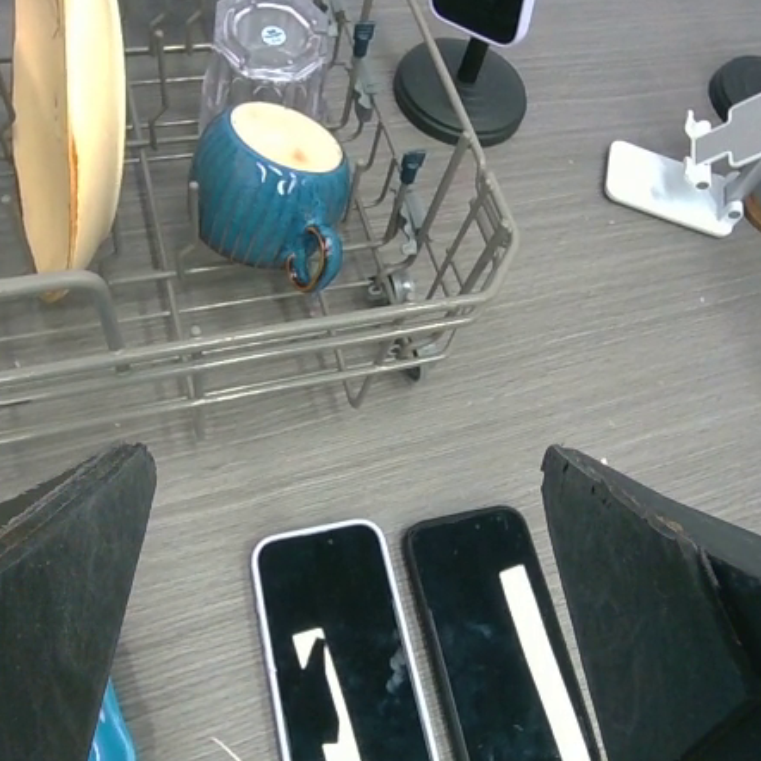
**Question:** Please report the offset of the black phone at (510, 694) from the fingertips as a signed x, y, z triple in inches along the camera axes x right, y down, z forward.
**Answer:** 3.2, 5.9, 8.1

